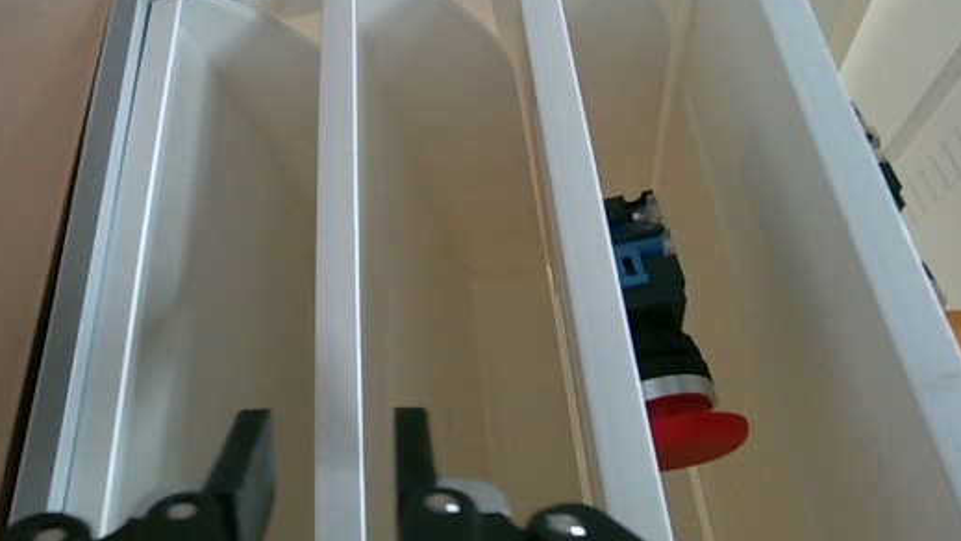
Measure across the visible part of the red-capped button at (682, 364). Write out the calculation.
Real size ≈ 7.9 cm
Edge pixels: (639, 196), (708, 461)
Size in the image = √((708 - 639)² + (461 - 196)²) = 274 px
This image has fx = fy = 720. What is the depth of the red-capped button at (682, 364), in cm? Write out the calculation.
Distance = focal length · real size / size in the image = 720 · 7.9 / 274 = 20.8 cm
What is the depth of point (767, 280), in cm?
22.5
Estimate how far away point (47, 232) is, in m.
0.21
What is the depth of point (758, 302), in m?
0.24
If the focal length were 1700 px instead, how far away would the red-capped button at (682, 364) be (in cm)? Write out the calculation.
Distance = focal length · real size / size in the image = 1700 · 7.9 / 274 = 49.0 cm
